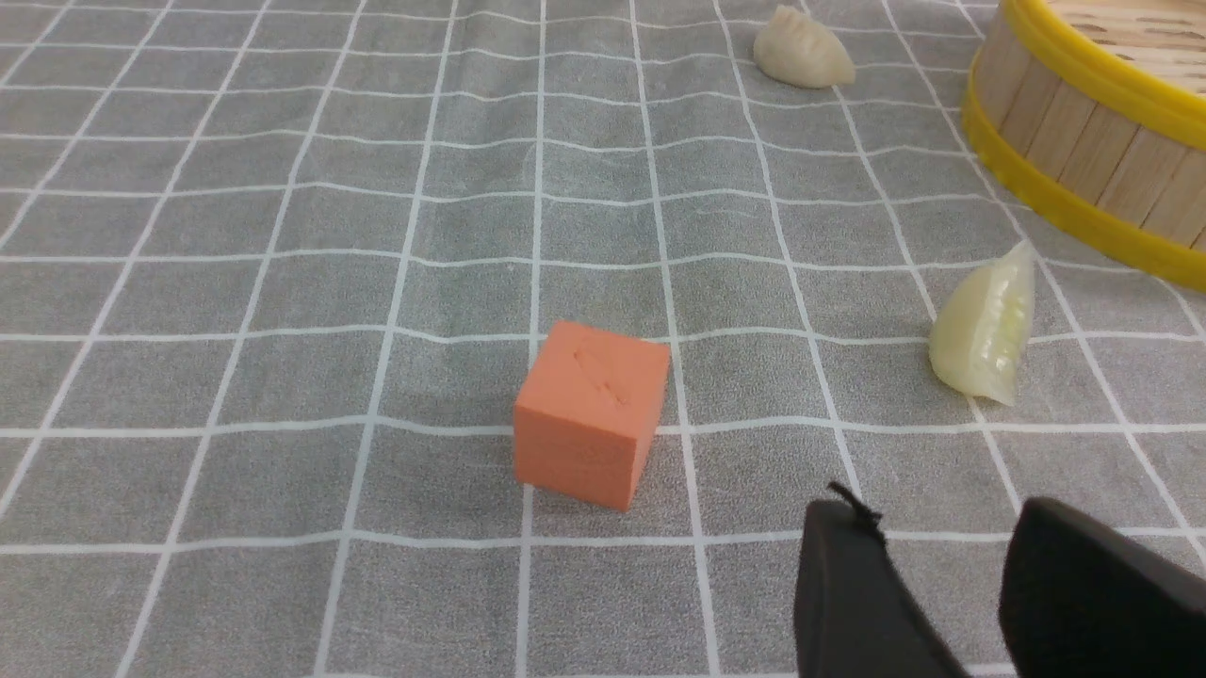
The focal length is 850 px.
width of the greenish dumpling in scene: 29 mm
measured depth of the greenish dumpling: 275 mm
